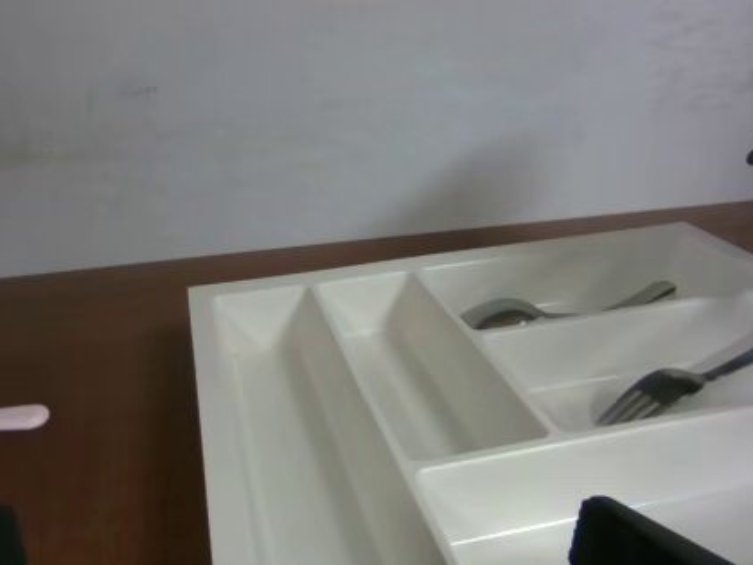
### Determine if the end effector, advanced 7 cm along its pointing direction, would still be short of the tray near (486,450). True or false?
true

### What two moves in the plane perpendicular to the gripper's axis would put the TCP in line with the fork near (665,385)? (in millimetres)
The alignment correction needed for the fork near (665,385) in the gripper's frame is 238 mm right and 130 mm down.

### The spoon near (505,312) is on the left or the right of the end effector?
From what I can see, right.

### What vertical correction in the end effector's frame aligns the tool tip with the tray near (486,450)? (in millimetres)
The TCP, moving up or down in the gripper's own frame to center on the tray near (486,450), needs to go 103 mm down.

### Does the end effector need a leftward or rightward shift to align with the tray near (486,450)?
Looks like right.

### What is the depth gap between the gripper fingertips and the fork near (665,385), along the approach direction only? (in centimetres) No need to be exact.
Estimated 25 cm.

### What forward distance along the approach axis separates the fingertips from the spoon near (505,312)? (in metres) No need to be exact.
0.35 m ahead.

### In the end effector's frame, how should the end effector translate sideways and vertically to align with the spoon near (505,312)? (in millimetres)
Move the gripper 162 mm right and 123 mm down.

